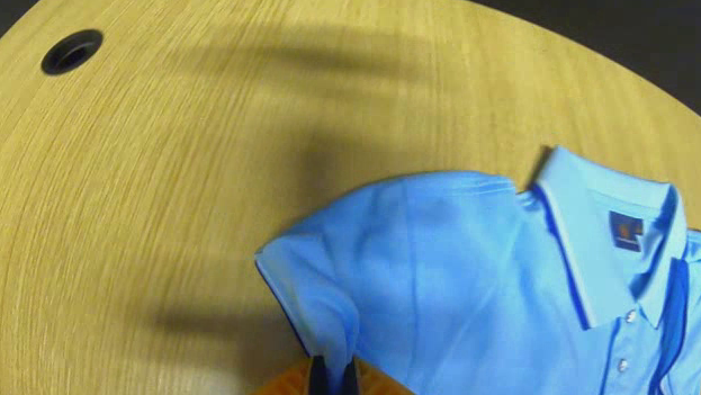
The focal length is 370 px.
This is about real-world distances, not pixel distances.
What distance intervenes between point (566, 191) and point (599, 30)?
0.690 ft

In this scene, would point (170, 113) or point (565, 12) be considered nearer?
point (170, 113)

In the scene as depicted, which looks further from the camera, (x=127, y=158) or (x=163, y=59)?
(x=163, y=59)

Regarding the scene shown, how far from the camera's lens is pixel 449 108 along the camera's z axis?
21.2 cm

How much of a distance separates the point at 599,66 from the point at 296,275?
0.342 metres

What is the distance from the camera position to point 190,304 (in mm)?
150

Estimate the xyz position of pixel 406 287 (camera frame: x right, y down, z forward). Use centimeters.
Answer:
(2.7, 4.8, 16.3)

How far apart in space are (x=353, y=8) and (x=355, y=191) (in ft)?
0.549

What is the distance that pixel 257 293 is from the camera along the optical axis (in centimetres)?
15.7

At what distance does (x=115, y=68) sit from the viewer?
19.2 cm

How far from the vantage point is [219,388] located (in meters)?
0.137

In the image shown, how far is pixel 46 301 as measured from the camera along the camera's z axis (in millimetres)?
135

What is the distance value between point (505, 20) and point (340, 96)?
0.625 ft

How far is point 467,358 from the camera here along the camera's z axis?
0.155 m

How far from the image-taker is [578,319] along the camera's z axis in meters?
0.169

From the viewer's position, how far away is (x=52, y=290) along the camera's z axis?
138mm

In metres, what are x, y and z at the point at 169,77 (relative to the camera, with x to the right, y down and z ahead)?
(-0.112, -0.088, 0.194)

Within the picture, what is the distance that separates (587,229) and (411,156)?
0.119 meters

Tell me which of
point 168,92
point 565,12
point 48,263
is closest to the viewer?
point 48,263

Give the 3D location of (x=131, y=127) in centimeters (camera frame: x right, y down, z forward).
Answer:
(-12.6, -4.9, 17.8)

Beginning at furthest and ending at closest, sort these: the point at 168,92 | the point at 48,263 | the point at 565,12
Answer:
the point at 565,12 > the point at 168,92 > the point at 48,263

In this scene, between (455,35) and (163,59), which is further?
(455,35)

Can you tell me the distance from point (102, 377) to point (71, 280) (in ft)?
0.197
